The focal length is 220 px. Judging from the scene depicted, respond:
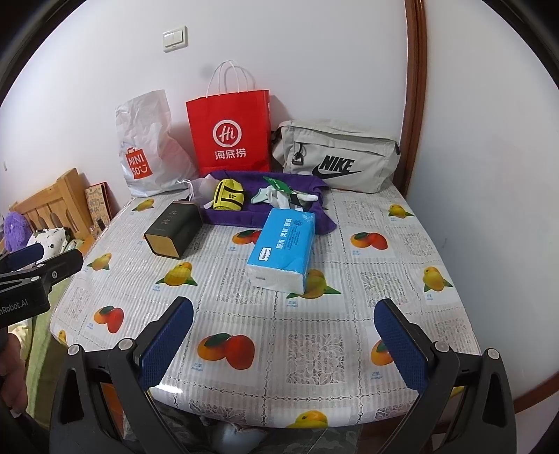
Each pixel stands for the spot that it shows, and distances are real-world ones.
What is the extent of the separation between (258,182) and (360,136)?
1.054 feet

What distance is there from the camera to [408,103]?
556mm

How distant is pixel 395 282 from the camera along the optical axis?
0.350 m

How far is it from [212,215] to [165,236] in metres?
0.130

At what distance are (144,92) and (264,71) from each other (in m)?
0.442

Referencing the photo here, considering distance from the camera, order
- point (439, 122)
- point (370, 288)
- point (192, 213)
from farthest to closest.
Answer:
point (439, 122) > point (192, 213) > point (370, 288)

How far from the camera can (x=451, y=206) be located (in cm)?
48.8

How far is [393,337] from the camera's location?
0.084 meters

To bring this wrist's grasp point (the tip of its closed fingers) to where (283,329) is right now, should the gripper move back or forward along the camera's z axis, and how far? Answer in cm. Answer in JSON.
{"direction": "forward", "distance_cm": 16.3}

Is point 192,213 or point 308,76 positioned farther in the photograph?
point 308,76

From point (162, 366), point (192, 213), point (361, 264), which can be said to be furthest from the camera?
point (192, 213)

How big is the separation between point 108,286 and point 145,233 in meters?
0.149

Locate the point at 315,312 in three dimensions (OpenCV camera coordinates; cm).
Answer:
(4.7, 11.4, 31.2)

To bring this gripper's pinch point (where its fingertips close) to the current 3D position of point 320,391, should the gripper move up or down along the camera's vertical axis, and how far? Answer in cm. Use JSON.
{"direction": "down", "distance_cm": 15.9}

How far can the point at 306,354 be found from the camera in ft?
0.856

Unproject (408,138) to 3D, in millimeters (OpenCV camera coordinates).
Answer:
(452, -361, 626)

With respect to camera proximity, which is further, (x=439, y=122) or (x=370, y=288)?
(x=439, y=122)

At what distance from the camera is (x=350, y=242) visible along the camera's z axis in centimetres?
43.0

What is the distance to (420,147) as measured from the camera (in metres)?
0.609

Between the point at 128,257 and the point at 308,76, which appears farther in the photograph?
the point at 308,76

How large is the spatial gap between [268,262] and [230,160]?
0.419 meters

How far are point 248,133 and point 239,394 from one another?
0.601m

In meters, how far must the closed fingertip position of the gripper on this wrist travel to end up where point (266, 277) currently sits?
0.202

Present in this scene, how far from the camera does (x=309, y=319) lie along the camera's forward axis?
0.304m

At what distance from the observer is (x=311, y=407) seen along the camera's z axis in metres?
0.204

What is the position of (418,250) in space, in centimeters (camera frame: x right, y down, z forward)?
(29.6, 2.8, 40.7)

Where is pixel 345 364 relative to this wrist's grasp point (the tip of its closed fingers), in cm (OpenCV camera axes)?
(8.2, 13.4, 11.6)
